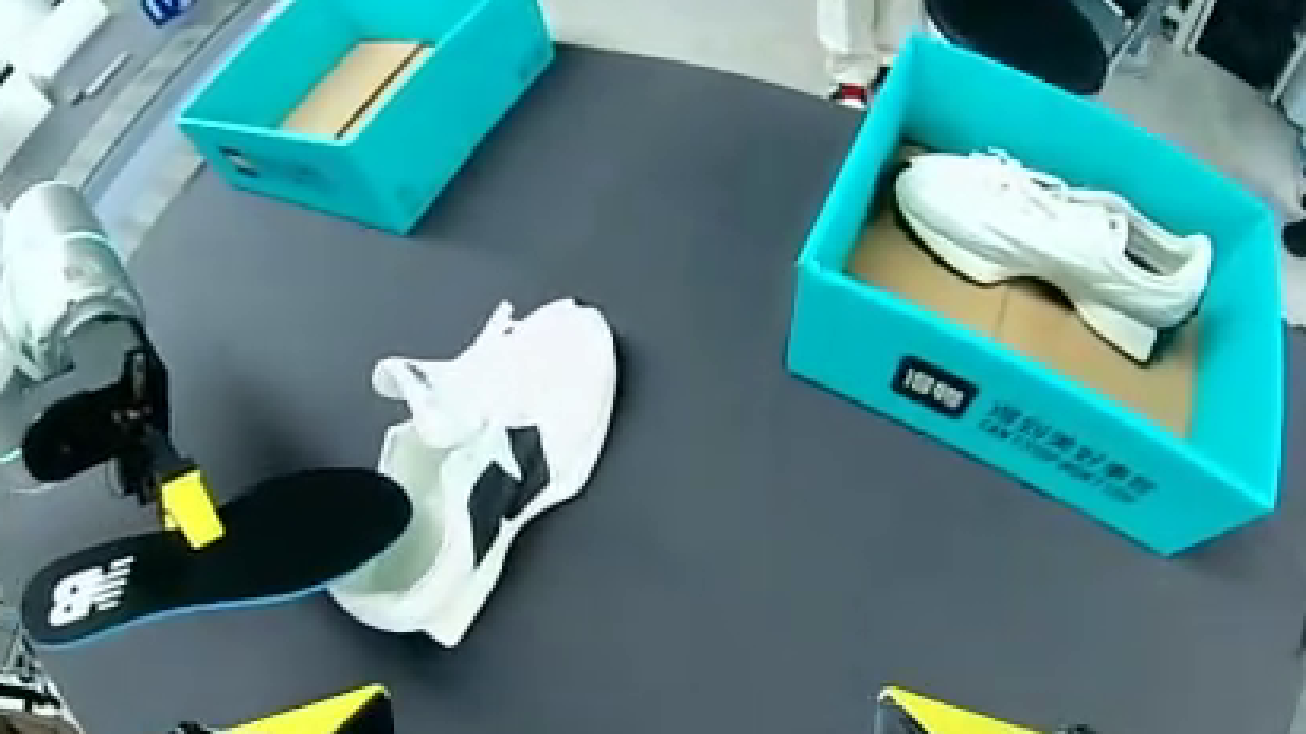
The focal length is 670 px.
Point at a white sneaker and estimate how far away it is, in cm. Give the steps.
Location: (506, 430)
Edge pixels: (443, 642), (511, 305)
Span in pixels = √((511 - 443)² + (642 - 305)²) = 344 px
Real span ≈ 25.5 cm
Depth = focal length × real span / span in pixels = 670 × 25.5 / 344 = 49.7 cm
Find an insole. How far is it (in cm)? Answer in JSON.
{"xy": [309, 525], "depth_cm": 36.8}
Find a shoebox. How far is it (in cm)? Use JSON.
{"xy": [1164, 446], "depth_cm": 32.0}
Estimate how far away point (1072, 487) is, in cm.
42.4
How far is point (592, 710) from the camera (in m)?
0.46
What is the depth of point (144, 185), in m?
0.80
